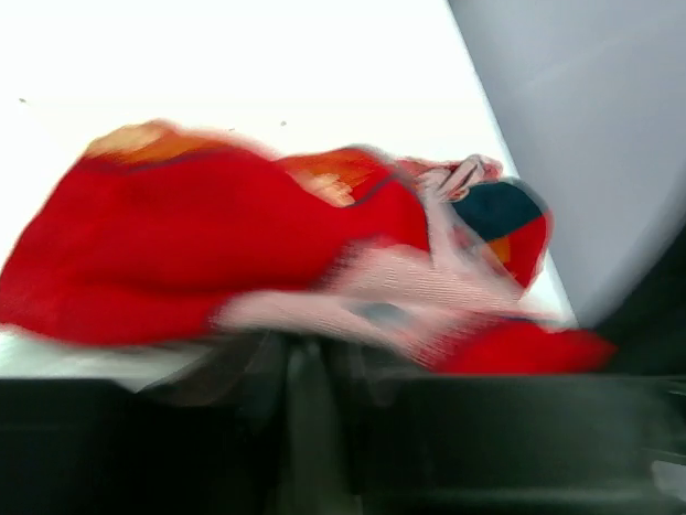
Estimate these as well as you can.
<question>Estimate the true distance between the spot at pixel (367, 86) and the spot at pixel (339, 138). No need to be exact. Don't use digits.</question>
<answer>nine centimetres</answer>
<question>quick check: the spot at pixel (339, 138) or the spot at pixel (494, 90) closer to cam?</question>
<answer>the spot at pixel (339, 138)</answer>
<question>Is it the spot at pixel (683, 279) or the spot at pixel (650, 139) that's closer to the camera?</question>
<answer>the spot at pixel (683, 279)</answer>
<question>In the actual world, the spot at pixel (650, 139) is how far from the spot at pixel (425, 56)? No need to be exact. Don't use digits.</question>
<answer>thirty-three centimetres</answer>
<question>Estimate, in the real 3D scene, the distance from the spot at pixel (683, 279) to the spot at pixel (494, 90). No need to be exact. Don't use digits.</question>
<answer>sixty-six centimetres</answer>
